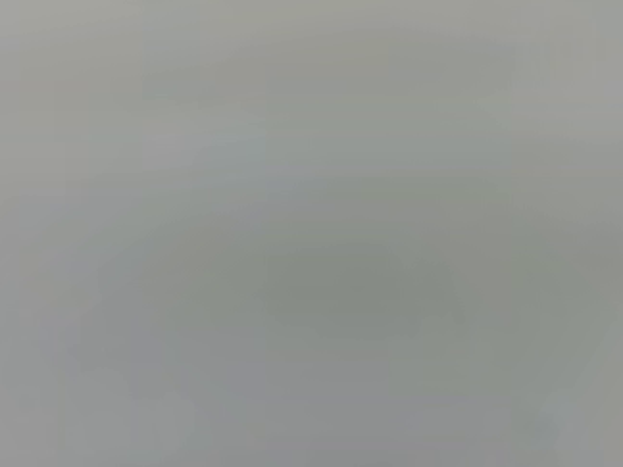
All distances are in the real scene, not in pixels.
Distance of the point at (558, 154) relative to the point at (327, 264)?

105 mm

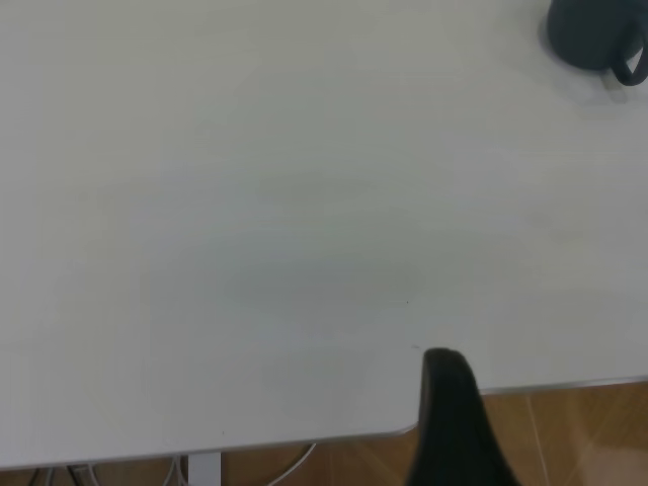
Distance of the point at (2, 330) relative to the point at (63, 300)?

45 mm

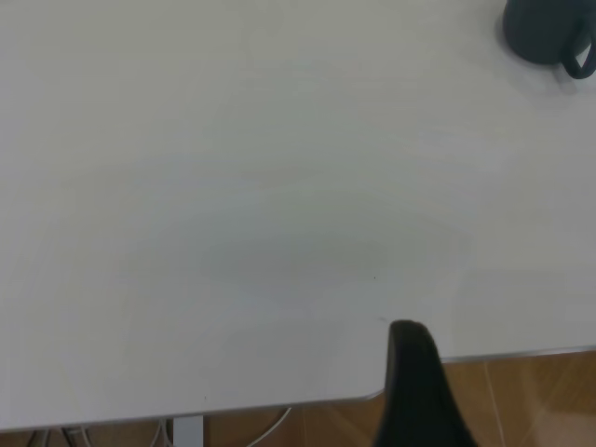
Distance of the point at (497, 237) relative to the point at (246, 174)?

219 mm

